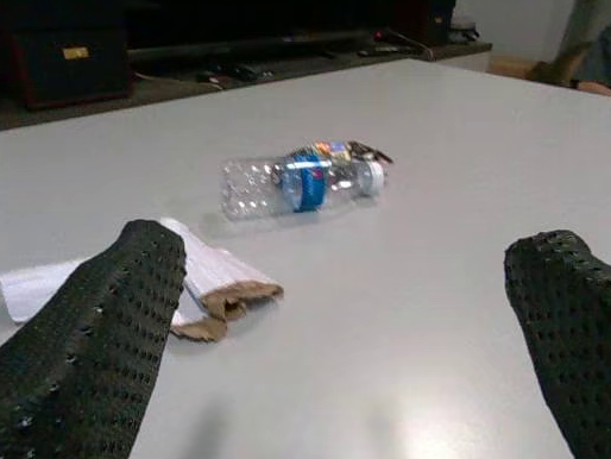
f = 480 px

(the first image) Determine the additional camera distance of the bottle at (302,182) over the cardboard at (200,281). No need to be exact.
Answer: 8 cm, approximately.
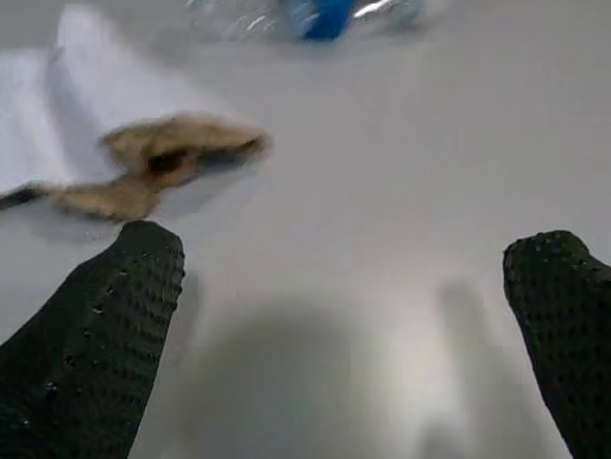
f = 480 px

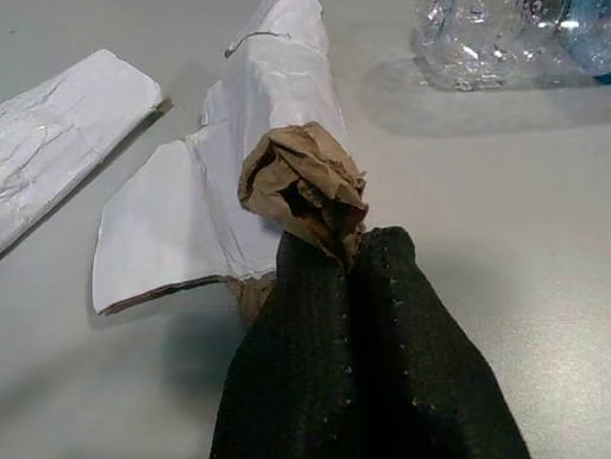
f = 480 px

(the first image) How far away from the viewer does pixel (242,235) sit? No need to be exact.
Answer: It's about 39 cm away.
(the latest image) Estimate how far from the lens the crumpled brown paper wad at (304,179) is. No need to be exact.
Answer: 8 cm, roughly.
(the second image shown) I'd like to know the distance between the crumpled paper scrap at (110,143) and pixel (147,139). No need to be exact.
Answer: ~1 cm
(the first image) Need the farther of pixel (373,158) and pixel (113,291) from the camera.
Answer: It's pixel (373,158).
